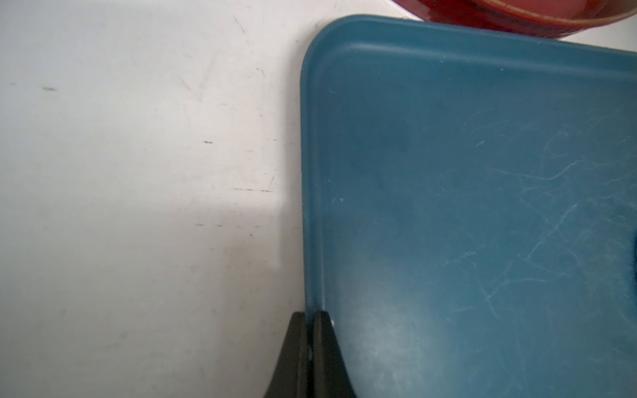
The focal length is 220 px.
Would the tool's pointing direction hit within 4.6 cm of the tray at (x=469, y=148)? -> no
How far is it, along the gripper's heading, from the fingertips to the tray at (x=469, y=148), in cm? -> 5.2 cm or so.
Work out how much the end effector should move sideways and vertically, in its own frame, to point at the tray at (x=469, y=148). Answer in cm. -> Go 8.2 cm right and 5.5 cm up.
